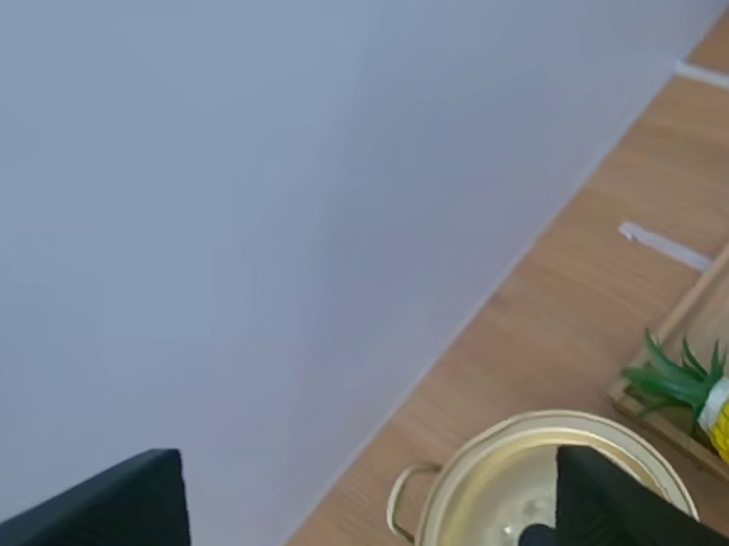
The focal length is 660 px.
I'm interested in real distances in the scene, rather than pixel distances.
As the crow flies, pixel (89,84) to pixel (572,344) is 0.369 metres.
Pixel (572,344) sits 0.497 metres from the camera.
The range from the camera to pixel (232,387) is 0.434 metres.
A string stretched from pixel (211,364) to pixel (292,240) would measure 0.092 metres.
